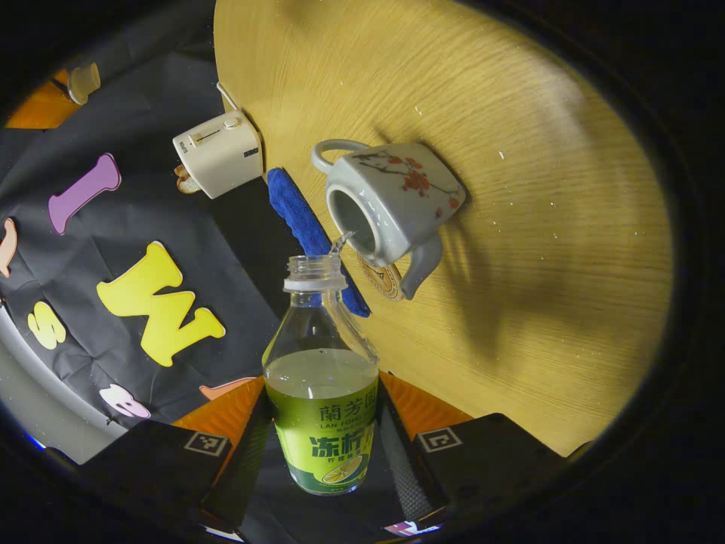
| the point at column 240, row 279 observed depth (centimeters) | 52.6 |
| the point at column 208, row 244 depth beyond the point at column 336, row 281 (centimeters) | 37.4 |
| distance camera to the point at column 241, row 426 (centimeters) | 6.8 |
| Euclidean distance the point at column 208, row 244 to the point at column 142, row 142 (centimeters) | 39.4 |
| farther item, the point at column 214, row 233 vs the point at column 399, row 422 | point at column 214, row 233 |
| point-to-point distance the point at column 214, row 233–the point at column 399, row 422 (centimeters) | 57.9 |
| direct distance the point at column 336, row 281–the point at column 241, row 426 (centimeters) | 8.6 |
